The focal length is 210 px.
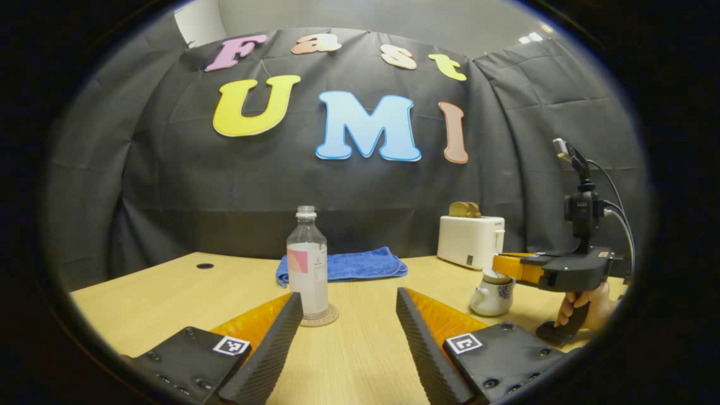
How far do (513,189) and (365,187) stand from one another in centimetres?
83.7

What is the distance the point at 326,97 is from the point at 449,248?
29.63 inches

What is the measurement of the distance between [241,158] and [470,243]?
2.647ft

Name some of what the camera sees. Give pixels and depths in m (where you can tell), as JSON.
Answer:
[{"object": "folded blue towel", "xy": [349, 265], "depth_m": 0.530}, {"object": "wooden table", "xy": [148, 290]}, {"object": "white toaster", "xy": [470, 240], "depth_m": 0.524}, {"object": "round coaster", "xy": [323, 320], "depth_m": 0.277}, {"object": "small white teapot", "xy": [490, 297], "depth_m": 0.244}]

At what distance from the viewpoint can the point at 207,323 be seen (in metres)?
0.20

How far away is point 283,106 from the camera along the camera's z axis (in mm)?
636

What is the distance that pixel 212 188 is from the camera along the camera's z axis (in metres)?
0.57

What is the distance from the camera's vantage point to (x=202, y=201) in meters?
0.57

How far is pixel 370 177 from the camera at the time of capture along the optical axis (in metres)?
0.68

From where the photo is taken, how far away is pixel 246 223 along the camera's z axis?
0.60 m

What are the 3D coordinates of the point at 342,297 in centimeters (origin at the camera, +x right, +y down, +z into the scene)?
(-3.3, 22.5, 37.8)

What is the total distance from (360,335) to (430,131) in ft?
2.61

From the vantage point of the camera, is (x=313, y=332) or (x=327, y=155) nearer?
(x=313, y=332)

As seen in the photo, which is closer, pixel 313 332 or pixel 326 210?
pixel 313 332

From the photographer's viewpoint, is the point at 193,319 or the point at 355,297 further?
the point at 355,297

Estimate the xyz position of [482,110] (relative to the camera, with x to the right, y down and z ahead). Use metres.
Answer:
(0.674, -0.560, 0.839)

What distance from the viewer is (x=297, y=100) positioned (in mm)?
646

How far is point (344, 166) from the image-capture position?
0.66 meters
